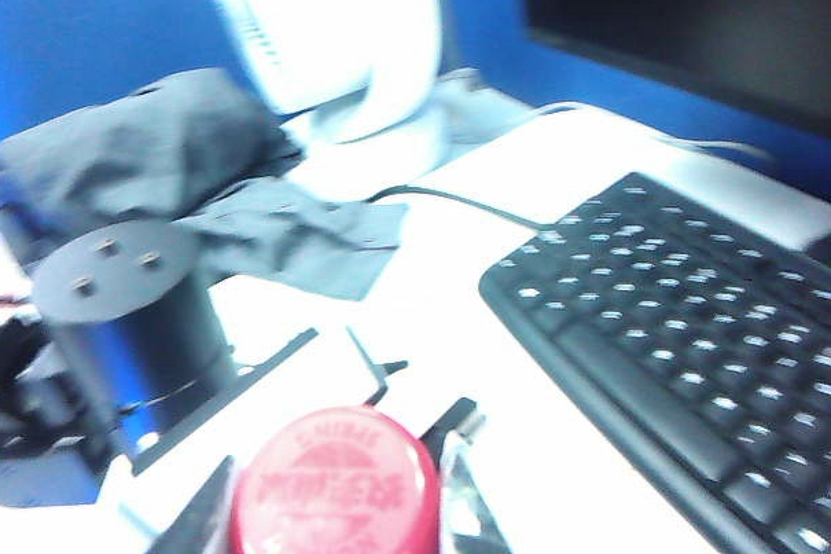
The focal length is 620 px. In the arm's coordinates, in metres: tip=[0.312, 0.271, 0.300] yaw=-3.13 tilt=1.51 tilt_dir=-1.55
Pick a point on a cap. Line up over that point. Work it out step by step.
Cap: at (334, 496)
Going straight down, the gripper lands at: (340, 465)
Error right in the picture ≈ 0.000 m
Error up in the picture ≈ -0.005 m
Picture right, in the arm's axes = (cos(yaw), sin(yaw)) = (cos(-3.13), sin(-3.13)) = (-1.000, -0.012)
Picture up, in the arm's axes = (-sin(yaw), cos(yaw)) = (0.012, -1.000)
Move = error right × picture right + error up × picture up = 0.000 × (-1.000, -0.012) + (-0.005) × (0.012, -1.000) = (0.000, 0.005) m
Target = tip + move = (0.312, 0.271) + (0.000, 0.005) = (0.312, 0.276) m
Length of the move = √(0.000² + 0.005²) = 0.005 m
Lined up already (within 0.02 m)? 0.005 < 0.02, so yes
